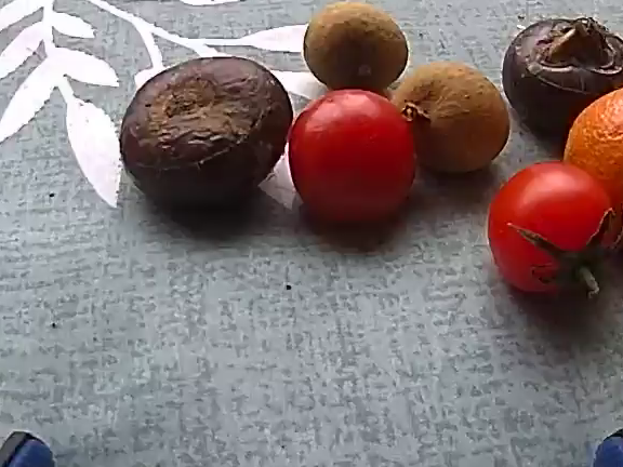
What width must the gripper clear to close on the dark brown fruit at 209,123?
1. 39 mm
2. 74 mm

1

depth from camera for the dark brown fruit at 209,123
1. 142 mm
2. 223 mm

1

